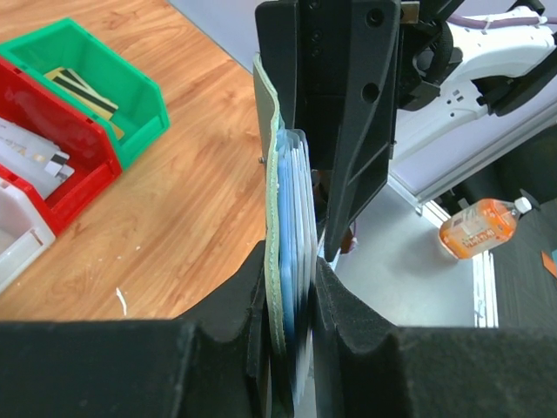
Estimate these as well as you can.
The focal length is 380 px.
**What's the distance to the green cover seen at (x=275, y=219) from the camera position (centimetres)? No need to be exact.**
approximately 11 cm

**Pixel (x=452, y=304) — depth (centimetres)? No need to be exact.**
approximately 80 cm

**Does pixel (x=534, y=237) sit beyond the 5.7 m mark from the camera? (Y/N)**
N

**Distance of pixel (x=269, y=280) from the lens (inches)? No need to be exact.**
approximately 4 in

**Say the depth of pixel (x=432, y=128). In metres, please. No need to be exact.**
approximately 0.53 m

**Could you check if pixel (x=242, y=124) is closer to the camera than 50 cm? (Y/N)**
N

